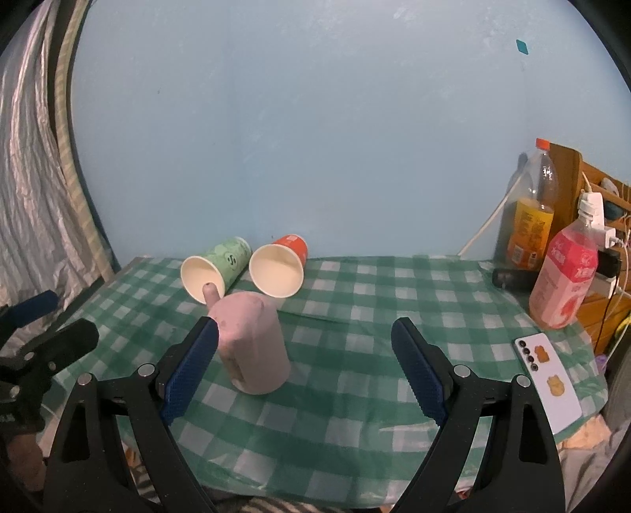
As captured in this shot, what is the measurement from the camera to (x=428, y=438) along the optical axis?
0.161 meters

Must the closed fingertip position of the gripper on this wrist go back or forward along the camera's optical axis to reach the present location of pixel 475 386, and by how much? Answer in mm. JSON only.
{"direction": "back", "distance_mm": 71}

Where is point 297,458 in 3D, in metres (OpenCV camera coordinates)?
(-0.007, 0.181, 0.164)

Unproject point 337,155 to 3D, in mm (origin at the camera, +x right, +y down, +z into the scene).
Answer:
(52, -168, 378)

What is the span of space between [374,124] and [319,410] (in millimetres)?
401

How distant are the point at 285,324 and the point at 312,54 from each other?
1.388ft

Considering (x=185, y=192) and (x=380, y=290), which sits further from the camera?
(x=185, y=192)

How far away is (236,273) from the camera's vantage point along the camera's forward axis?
0.401m

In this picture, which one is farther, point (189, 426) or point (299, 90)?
point (299, 90)

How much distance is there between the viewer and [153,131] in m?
0.393

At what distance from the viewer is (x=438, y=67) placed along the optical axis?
0.263 m

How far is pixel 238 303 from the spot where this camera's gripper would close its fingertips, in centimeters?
11.0

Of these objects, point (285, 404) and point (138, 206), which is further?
point (138, 206)

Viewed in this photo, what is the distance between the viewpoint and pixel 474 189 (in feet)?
1.163

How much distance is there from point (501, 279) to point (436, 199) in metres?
0.186

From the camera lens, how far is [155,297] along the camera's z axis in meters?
0.390

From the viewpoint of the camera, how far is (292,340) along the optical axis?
300 mm

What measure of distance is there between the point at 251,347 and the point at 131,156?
20.86 inches

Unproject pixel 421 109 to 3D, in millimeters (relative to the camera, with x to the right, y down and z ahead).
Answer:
(188, -239, 311)

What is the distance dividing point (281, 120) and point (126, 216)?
47.4cm

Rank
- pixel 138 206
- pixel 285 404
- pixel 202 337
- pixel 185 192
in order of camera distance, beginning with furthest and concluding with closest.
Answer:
pixel 138 206 > pixel 185 192 > pixel 285 404 > pixel 202 337

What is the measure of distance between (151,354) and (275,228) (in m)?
0.313

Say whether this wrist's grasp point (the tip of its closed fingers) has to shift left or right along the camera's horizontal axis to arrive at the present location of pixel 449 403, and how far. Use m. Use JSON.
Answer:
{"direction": "right", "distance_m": 0.044}

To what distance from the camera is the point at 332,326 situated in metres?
0.316

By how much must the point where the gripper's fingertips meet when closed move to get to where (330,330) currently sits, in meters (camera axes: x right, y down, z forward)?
(0.031, 0.060, 0.182)

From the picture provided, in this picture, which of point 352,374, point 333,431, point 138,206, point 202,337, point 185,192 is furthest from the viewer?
point 138,206

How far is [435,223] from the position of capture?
404mm
